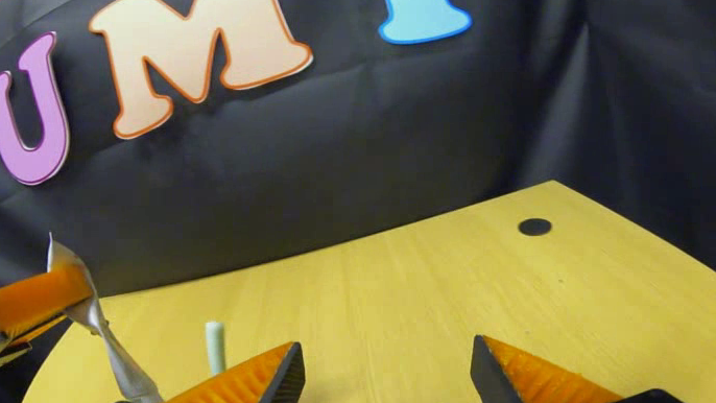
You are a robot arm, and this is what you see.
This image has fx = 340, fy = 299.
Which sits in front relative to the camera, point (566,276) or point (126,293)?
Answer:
Point (566,276).
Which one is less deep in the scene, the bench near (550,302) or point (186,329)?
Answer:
The bench near (550,302).
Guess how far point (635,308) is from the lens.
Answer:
Approximately 9.1 in.
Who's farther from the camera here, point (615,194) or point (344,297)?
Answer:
Point (615,194).
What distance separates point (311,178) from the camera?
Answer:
Approximately 20.9 in.
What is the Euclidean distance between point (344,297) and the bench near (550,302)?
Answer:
Approximately 9.9 in.
